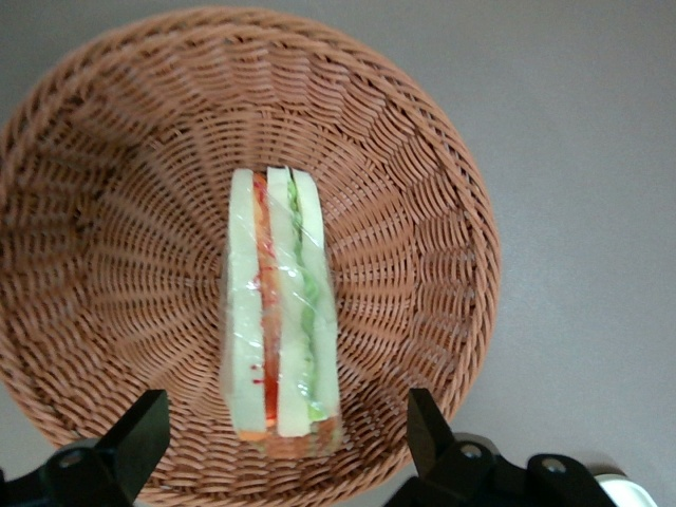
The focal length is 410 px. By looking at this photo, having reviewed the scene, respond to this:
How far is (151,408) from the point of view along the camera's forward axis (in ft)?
0.429

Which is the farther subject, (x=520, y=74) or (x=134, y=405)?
(x=520, y=74)

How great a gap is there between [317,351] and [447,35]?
0.682 feet

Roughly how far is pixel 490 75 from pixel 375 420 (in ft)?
0.775

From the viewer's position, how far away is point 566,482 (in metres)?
0.092

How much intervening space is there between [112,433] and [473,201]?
191mm

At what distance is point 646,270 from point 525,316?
91mm

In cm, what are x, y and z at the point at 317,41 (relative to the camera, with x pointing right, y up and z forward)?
(-1.2, 10.8, 20.3)

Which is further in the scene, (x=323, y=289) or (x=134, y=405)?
(x=323, y=289)

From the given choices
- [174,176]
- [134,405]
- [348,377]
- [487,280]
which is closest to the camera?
[134,405]

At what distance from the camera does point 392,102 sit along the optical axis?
0.217 meters

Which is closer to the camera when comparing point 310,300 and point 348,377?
point 310,300

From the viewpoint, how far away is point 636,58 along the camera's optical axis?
10.21 inches

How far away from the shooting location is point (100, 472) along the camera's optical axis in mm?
99

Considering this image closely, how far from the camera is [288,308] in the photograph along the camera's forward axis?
0.189m

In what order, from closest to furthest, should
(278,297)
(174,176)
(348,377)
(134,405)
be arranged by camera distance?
(134,405) → (278,297) → (174,176) → (348,377)

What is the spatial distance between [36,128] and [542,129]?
0.961 feet

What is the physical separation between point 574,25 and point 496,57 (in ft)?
0.166

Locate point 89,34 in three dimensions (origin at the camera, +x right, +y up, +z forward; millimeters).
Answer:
(-153, 136, 247)

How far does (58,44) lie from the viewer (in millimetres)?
248

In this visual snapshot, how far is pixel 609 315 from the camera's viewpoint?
0.969ft

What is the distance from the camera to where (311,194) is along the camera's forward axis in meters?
0.233

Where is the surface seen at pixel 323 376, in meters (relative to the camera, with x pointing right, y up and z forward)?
(-0.008, -0.052, 0.181)
